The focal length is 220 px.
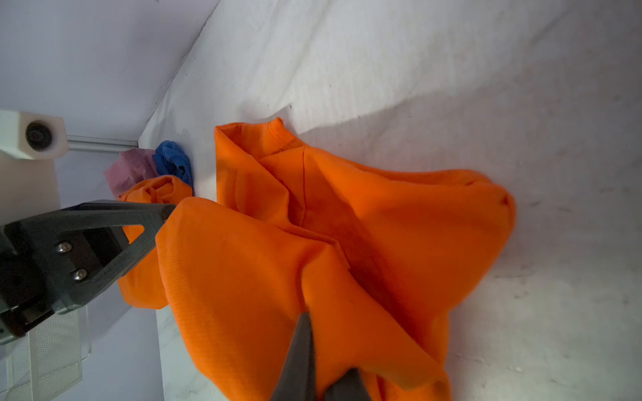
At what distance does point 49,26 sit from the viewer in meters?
0.259

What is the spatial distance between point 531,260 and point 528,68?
0.241ft

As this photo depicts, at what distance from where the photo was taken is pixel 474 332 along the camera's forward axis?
0.110 m

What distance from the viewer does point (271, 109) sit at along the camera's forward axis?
0.204 meters

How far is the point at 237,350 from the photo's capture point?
0.096m

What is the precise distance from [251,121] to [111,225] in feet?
0.451

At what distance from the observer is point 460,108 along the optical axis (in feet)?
0.352

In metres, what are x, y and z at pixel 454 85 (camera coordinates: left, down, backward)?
(-0.066, -0.049, -0.108)

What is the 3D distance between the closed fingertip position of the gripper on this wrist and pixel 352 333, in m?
0.024

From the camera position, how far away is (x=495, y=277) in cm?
10.3

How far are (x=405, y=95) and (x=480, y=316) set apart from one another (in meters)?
0.111

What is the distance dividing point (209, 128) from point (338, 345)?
29.5 cm

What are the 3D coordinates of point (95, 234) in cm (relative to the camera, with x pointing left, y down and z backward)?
(17.8, 2.9, -18.1)

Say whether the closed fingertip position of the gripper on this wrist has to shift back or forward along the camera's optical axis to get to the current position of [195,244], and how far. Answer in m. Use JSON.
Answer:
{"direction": "forward", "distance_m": 0.030}

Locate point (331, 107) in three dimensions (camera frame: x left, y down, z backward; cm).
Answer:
(-1.0, -5.8, -15.7)

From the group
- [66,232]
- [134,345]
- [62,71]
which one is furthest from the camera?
[134,345]

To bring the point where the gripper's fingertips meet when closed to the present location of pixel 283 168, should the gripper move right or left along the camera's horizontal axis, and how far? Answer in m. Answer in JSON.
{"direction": "left", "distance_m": 0.027}

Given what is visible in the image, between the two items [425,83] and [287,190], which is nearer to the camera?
[425,83]

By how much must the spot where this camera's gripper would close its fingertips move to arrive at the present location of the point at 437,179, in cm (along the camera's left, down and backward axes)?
(-5.9, -5.8, -1.7)

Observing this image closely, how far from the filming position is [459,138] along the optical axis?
0.108 m

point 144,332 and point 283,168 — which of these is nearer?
point 283,168

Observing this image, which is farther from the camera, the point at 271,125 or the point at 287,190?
the point at 271,125

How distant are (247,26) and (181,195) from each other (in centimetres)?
22.2

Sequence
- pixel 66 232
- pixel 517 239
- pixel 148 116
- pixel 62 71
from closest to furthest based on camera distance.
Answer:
pixel 517 239 → pixel 66 232 → pixel 62 71 → pixel 148 116

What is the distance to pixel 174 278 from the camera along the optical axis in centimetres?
11.8

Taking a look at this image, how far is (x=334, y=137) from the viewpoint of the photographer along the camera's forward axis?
158mm

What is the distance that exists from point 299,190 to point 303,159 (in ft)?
0.069
